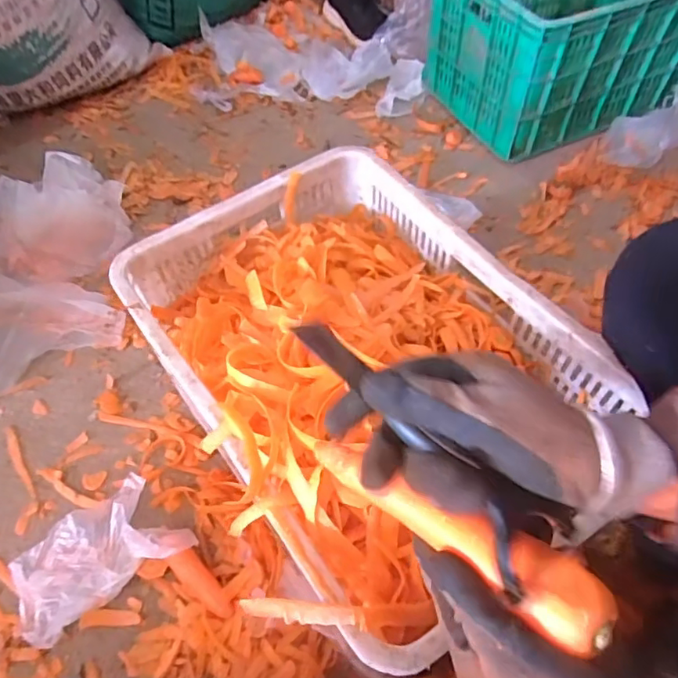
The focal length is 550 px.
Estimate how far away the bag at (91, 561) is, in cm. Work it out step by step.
Edges: (29, 643), (189, 530)
Physical size ≈ 24.8 cm
Size in pixels = √((189 − 29)² + (643 − 530)²) = 196 px
Depth = focal length × physical size ÷ size in pixels = 550 × 24.8 ÷ 196 = 69.6 cm
